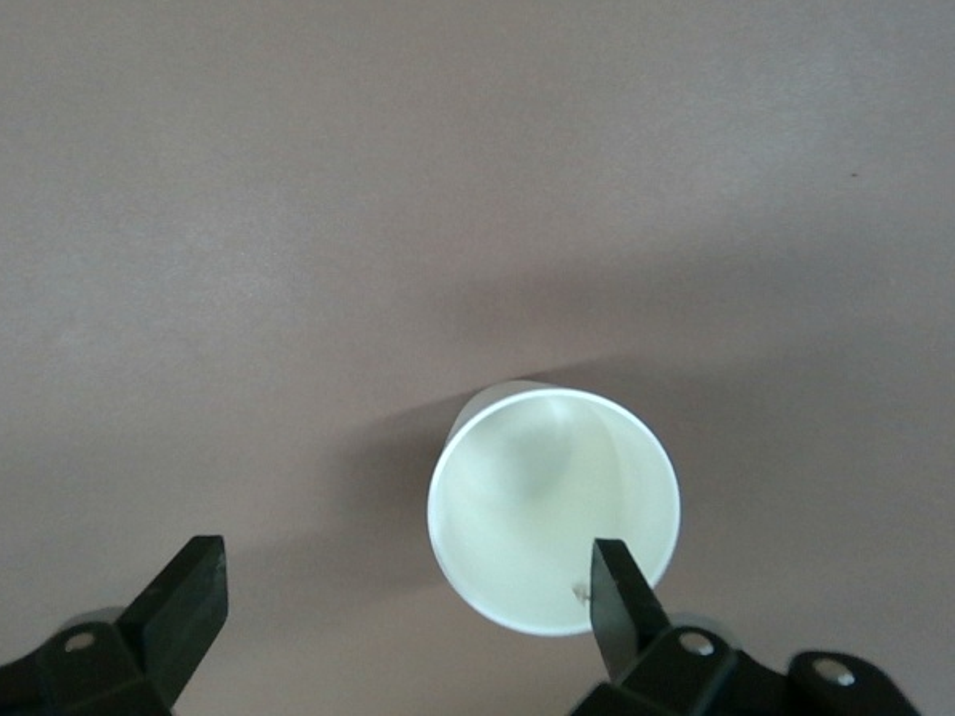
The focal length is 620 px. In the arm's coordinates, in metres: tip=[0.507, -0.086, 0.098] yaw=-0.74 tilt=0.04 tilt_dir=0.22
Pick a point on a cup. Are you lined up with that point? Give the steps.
Cup: at (547, 468)
Spot straight below the gripper: (418, 468)
Error right in the image ≈ 0.055 m
Error up in the image ≈ -0.001 m
Image right, in the arm's axes = (cos(yaw), sin(yaw)) = (cos(-0.74), sin(-0.74)) = (0.738, -0.674)
Image up, in the arm's axes = (-sin(yaw), cos(yaw)) = (0.674, 0.738)
Move = error right * image right + error up * image up = 0.055 * (0.738, -0.674) + (-0.001) * (0.674, 0.738) = (0.040, -0.038) m
Goal = tip + move = (0.507, -0.086) + (0.040, -0.038) = (0.547, -0.124) m
Distance to move = sqrt(0.040^2 + (-0.038)^2) = 0.055 m
Lined up (within 0.02 m)? 0.055 >= 0.02, so no
